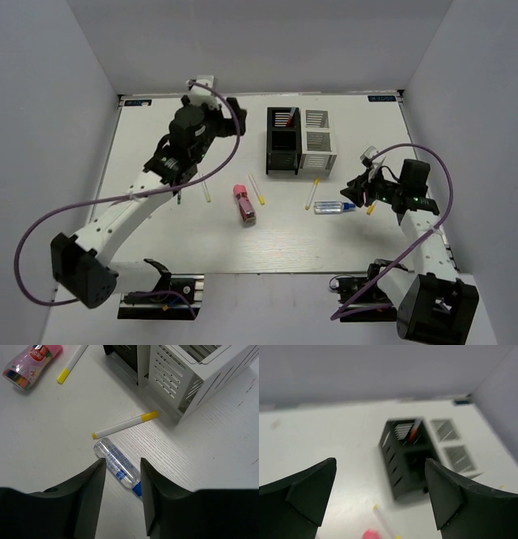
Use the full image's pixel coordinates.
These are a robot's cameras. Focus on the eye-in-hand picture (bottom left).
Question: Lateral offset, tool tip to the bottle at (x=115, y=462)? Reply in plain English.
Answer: The left/right gap between the gripper fingers and the bottle at (x=115, y=462) measures 17 millimeters to the left.

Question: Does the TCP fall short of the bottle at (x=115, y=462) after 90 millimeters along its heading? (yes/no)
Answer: no

